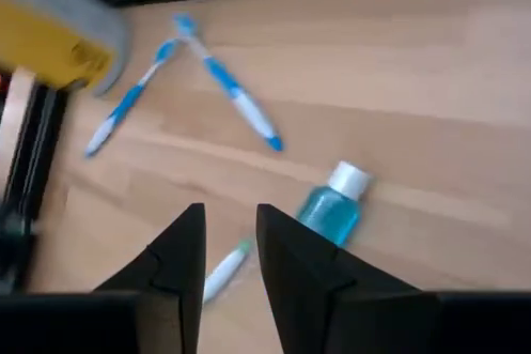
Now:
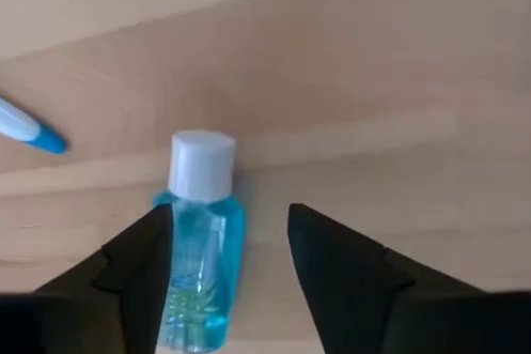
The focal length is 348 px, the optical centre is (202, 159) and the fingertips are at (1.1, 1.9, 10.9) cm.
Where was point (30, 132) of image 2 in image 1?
[270, 135]
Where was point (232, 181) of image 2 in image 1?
[359, 198]
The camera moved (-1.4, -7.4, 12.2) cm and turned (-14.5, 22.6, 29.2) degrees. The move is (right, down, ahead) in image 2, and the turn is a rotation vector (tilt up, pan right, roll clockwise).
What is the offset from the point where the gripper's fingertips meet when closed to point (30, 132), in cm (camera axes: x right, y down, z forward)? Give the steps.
In image 1: (270, 135)
Lens distortion: small
Without the rotation = (270, 135) rotated by (14.5, -22.6, -29.2) degrees = (90, 48)
Shift in y = 48 - 132 = -84 px
Pixels from centre = 48 - 159 = -111 px
Depth = (focal length × move down - pixels from centre × move ahead) / shift = (348 × (-7.4) - (-111) × 12.2) / (-84) = (-2575.2 - (-1354.2)) / (-84) = -1221 / (-84) = 14.5 cm
Right of the camera = (x - centre x) × depth / focal length = (30 - 202) × 14.5 / 348 = -7.2 cm
Down from the camera = (y - centre y) × depth / focal length = (132 - 159) × 14.5 / 348 = -1.1 cm
Offset = (right, down, depth) - fingertips = (-7.2, -1.1, 14.5) - (1.1, 1.9, 10.9) = (-8.3, -3.0, 3.6) cm
If I closed now, would that point be between the fingertips? no
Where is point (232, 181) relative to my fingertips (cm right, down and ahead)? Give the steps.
In image 1: (359, 198)
Lens distortion: small
Without the rotation = (359, 198) rotated by (14.5, -22.6, -29.2) degrees = (196, 69)
Shift in y = 69 - 181 = -112 px
Pixels from centre = 69 - 159 = -90 px
Depth = (focal length × move down - pixels from centre × move ahead) / shift = (348 × (-7.4) - (-90) × 12.2) / (-112) = (-2575.2 - (-1098)) / (-112) = -1477.2 / (-112) = 13.2 cm
Right of the camera = (x - centre x) × depth / focal length = (232 - 202) × 13.2 / 348 = 1.1 cm
Down from the camera = (y - centre y) × depth / focal length = (181 - 159) × 13.2 / 348 = 0.8 cm
Offset = (right, down, depth) - fingertips = (1.1, 0.8, 13.2) - (1.1, 1.9, 10.9) = (0.0, -1.1, 2.3) cm
If I closed now, would that point be between the fingertips? no
